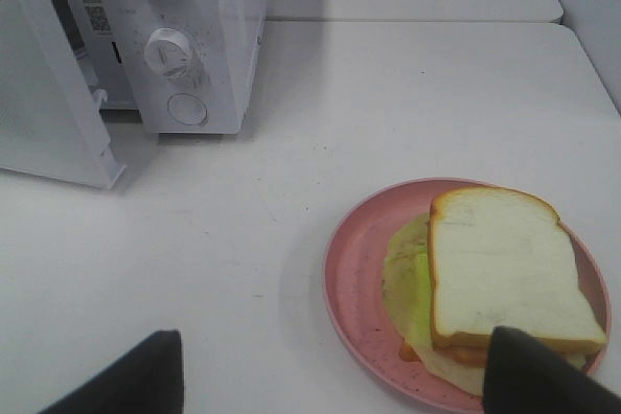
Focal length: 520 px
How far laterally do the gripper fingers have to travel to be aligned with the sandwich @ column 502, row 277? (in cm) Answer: I'd say 12.2 cm to the right.
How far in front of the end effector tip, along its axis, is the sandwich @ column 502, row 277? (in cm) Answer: It's 22.7 cm.
